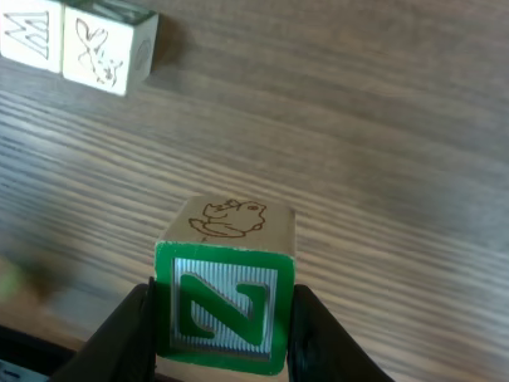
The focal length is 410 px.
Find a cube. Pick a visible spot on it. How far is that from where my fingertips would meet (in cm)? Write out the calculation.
Where the fingertips would meet: pixel (222, 304), depth ≈ 9.5 cm
Cube: pixel (225, 244), depth ≈ 8.5 cm
Ahead = object depth − fingertip depth = 8.5 − 9.5 = -1.0 cm
Right of the fingertips ≈ 0.1 cm
Down from the fingertips ≈ -1.6 cm
Straight-line distance = √(ahead² + right² + down²) = √((-1.0)² + 0.1² + (-1.6)²) = 1.9 cm
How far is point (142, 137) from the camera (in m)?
0.21
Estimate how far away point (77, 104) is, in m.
0.21
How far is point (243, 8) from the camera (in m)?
0.17
